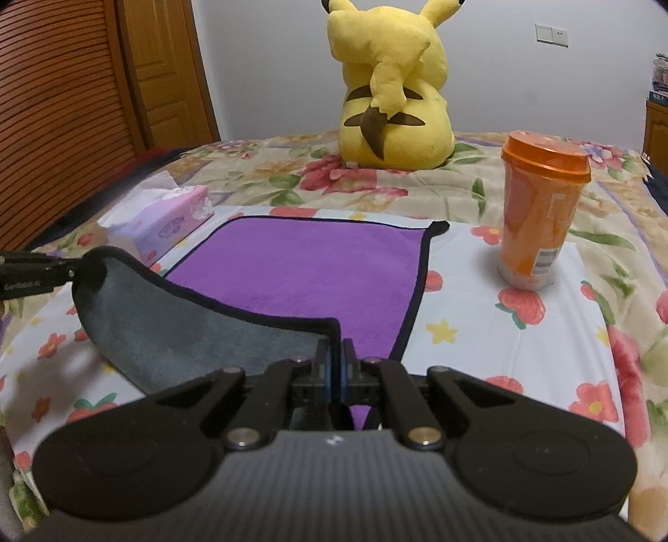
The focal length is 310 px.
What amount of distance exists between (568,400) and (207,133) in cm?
210.5

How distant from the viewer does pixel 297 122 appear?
1645 millimetres

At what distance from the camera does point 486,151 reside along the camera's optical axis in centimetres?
62.6

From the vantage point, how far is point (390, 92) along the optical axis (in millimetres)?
470

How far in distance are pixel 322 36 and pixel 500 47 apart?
90.6cm

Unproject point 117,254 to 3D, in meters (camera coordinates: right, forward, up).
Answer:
(-0.182, 0.211, 0.016)

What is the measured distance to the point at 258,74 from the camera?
4.958 feet

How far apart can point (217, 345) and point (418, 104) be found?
1.812ft

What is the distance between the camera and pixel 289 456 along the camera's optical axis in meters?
0.050

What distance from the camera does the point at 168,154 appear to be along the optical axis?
0.865 m

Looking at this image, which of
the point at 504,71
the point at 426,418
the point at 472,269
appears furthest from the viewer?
the point at 504,71

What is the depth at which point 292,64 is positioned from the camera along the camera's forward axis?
4.654 feet

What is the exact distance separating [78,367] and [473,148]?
838 mm

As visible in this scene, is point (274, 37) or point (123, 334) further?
point (274, 37)

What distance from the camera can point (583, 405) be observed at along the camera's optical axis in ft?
0.503

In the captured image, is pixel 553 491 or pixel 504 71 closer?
pixel 553 491

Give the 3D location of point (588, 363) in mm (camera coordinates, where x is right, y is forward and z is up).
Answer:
(204, 179, -72)

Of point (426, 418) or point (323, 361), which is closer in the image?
point (426, 418)

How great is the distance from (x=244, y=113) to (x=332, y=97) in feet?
1.989

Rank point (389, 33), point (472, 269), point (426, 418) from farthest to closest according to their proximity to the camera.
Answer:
point (389, 33), point (472, 269), point (426, 418)

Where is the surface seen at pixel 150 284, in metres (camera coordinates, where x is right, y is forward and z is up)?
(-0.140, 0.203, -0.008)

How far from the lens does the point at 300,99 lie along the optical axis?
1.544 metres

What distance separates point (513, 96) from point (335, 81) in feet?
3.025
